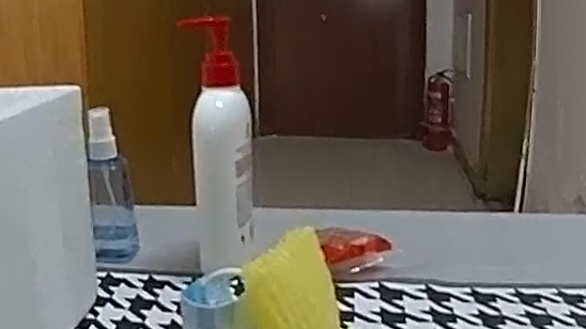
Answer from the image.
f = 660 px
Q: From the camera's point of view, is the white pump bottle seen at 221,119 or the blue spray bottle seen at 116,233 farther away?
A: the blue spray bottle
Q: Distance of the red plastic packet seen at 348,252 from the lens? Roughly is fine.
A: 494 mm
